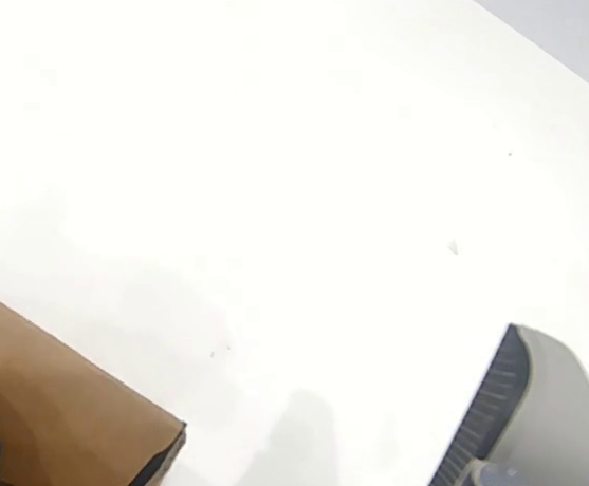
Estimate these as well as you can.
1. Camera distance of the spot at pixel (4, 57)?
Roughly 25.9 centimeters.
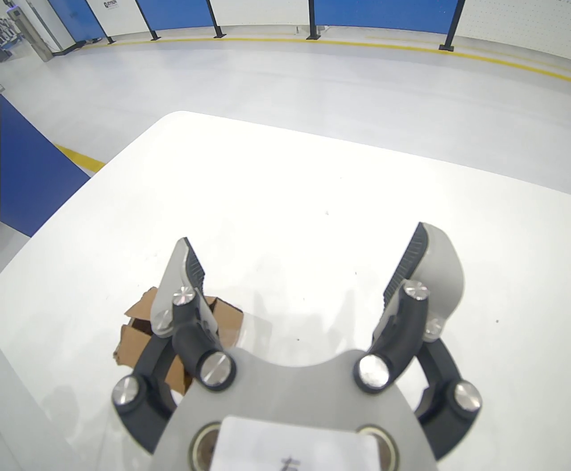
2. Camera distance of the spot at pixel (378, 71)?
Roughly 201.7 centimeters.
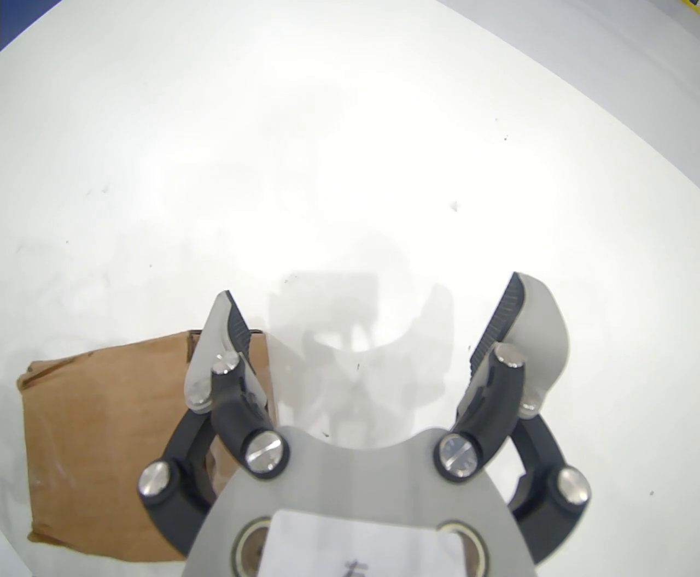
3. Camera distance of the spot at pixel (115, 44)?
Roughly 23.4 centimeters.
